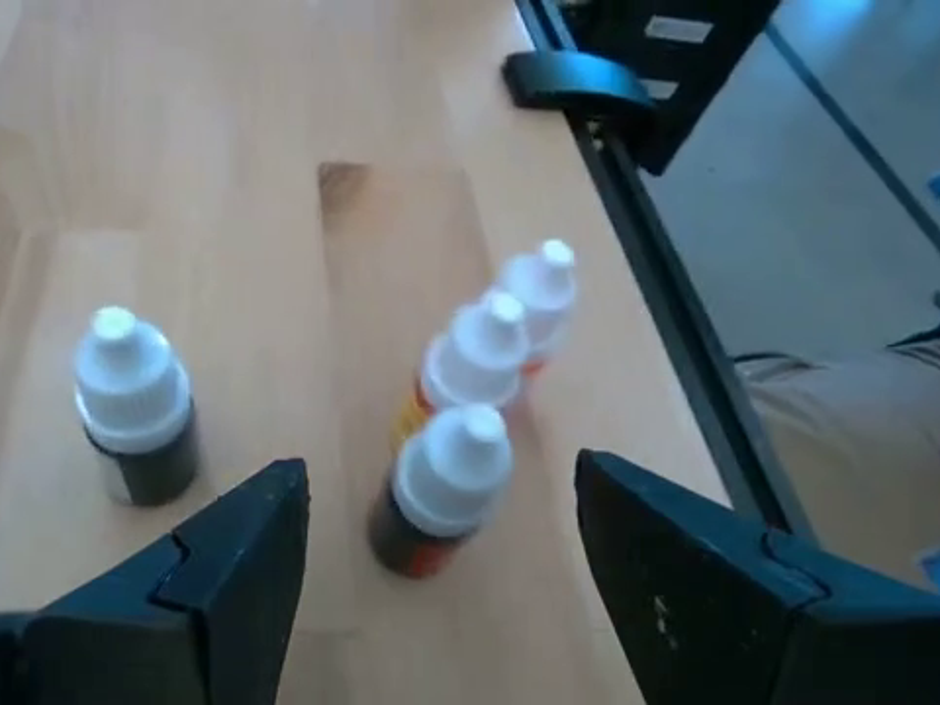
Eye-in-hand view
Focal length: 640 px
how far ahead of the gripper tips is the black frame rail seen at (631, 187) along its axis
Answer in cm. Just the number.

12.5

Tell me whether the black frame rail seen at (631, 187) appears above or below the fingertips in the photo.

Above

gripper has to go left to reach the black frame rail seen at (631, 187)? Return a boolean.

False

